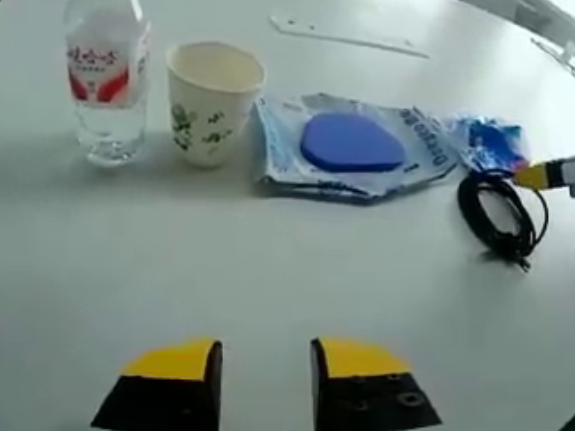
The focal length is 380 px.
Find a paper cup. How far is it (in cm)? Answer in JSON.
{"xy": [207, 113], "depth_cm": 25.5}
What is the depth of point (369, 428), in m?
0.07
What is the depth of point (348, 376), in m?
0.09
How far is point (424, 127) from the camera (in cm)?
38.5
